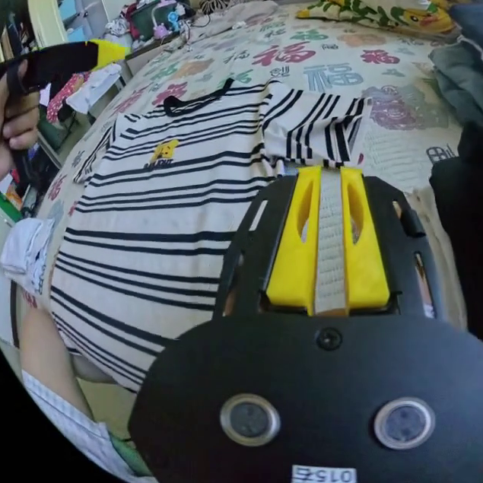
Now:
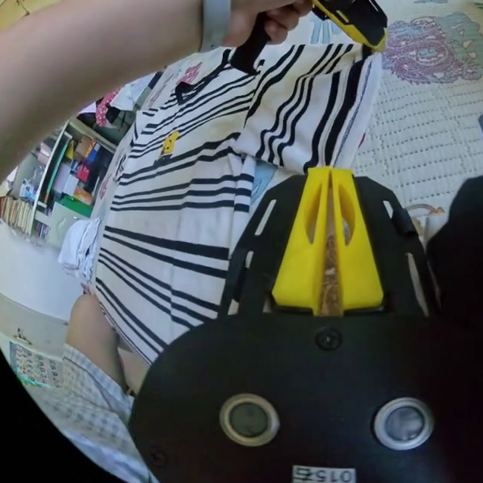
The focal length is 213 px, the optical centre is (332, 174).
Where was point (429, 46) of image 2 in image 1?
[394, 107]
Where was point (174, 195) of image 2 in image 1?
[186, 194]
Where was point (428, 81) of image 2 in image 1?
[396, 128]
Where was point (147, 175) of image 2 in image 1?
[134, 177]
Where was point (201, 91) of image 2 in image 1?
[200, 109]
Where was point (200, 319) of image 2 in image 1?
hidden
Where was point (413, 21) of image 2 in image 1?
[382, 88]
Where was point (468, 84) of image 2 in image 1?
[419, 131]
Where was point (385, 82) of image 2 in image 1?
[371, 126]
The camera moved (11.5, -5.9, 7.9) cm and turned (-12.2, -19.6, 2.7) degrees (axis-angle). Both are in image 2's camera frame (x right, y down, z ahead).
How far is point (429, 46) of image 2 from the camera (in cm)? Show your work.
Match in image 1: (394, 107)
Lens distortion: too large to triangulate
Depth by eye ≈ 21.6 cm
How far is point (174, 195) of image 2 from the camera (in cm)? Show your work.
Match in image 1: (186, 194)
Lens distortion: too large to triangulate
Depth by eye ≈ 25.8 cm
